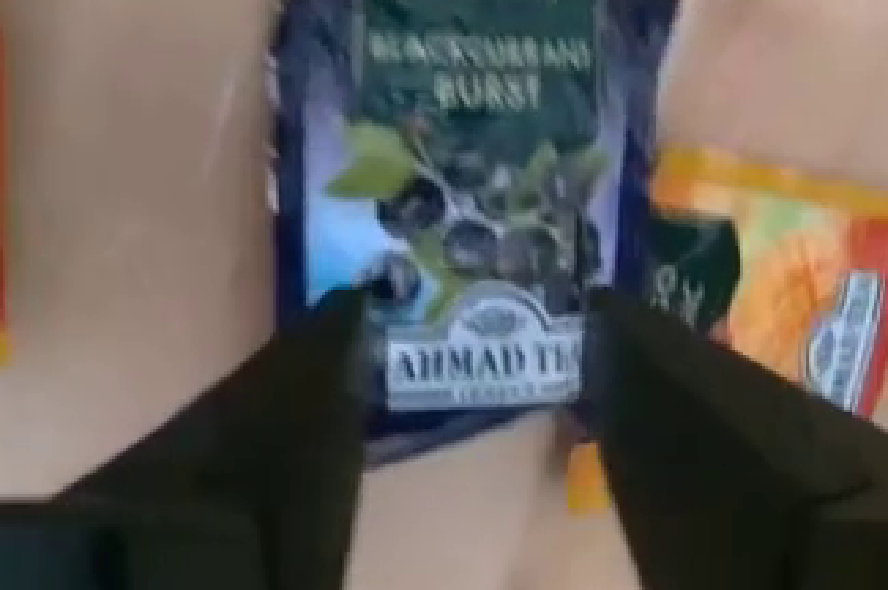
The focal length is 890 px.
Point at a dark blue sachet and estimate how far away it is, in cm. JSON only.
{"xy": [474, 198], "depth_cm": 12.3}
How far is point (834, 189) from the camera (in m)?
0.17
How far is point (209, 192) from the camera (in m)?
0.12
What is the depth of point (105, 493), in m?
0.06
